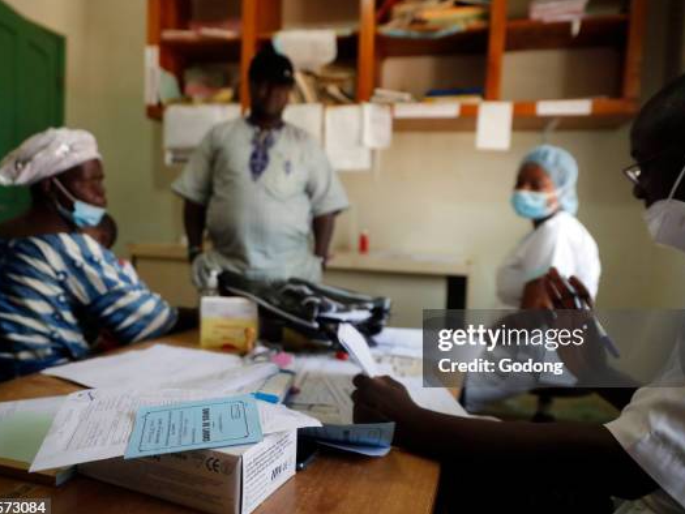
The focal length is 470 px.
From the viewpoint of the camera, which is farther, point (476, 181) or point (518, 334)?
point (476, 181)

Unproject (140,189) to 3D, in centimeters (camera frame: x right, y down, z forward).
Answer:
(-133, -44, 312)

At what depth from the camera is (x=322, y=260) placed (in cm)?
206

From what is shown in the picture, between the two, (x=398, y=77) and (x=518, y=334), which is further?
(x=398, y=77)

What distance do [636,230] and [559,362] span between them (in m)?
2.05

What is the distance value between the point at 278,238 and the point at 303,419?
1.32 m

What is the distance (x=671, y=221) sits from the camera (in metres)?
0.74

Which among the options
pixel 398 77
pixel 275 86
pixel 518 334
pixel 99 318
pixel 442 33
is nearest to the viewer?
pixel 518 334

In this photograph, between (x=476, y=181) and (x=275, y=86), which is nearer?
(x=275, y=86)

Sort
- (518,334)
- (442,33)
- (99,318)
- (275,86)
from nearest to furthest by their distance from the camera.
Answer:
(518,334), (99,318), (275,86), (442,33)

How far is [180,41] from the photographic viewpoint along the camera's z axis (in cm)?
259

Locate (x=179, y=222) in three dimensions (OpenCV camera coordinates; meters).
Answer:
(-1.05, -0.22, 3.06)

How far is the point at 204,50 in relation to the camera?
8.88 feet

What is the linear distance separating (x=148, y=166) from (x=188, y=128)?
686 millimetres

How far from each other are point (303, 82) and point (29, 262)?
1.78m

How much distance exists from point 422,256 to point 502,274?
853 millimetres

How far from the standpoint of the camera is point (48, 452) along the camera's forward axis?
19.3 inches

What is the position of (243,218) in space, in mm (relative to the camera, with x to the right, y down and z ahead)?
(-383, -149, 1828)

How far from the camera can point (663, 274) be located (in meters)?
2.05

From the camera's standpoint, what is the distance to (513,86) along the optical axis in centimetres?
254

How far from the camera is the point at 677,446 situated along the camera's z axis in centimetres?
50

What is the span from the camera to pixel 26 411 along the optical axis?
2.20 feet

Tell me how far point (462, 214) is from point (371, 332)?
1650 mm
